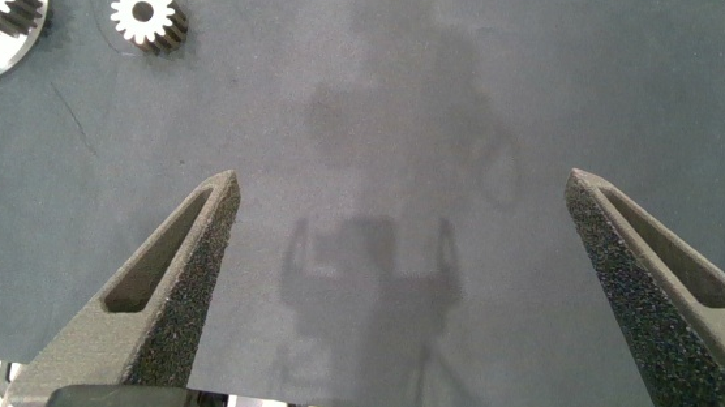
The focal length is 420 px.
**Does the spot at column 633, row 257 or the spot at column 287, row 88 sit farther from the camera? Return JSON.**
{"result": "spot at column 287, row 88"}

**Along the viewing direction, how far away is the small gear at column 149, row 17? (Unit: cm) Return JSON.**
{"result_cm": 29.5}

**The spot at column 514, row 283 is how far from the camera? (Unit: cm) Return JSON.**
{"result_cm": 31.5}

